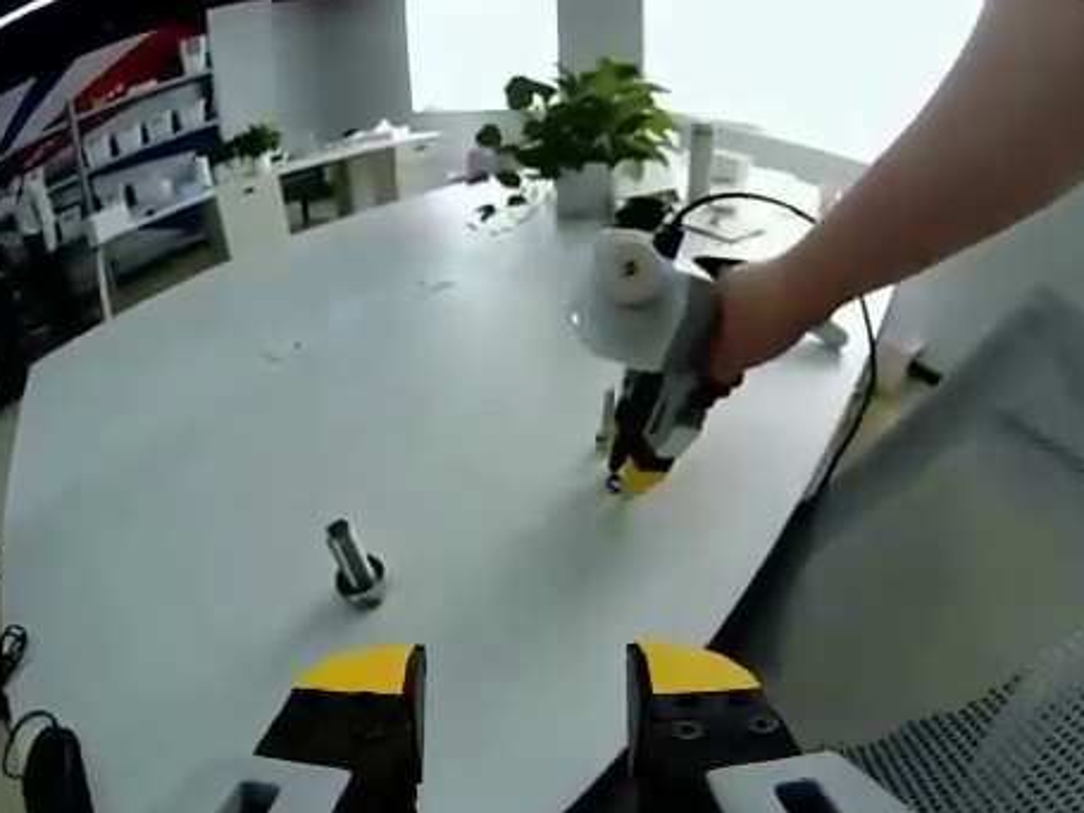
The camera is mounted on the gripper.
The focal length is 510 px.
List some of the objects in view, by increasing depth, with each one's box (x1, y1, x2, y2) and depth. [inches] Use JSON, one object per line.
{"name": "metal bolt", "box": [326, 520, 386, 606], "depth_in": 12.3}
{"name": "green potted plant", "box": [474, 57, 674, 219], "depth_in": 34.8}
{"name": "white bottle", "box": [686, 122, 715, 203], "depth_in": 42.8}
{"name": "green potted plant", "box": [226, 124, 284, 169], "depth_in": 104.8}

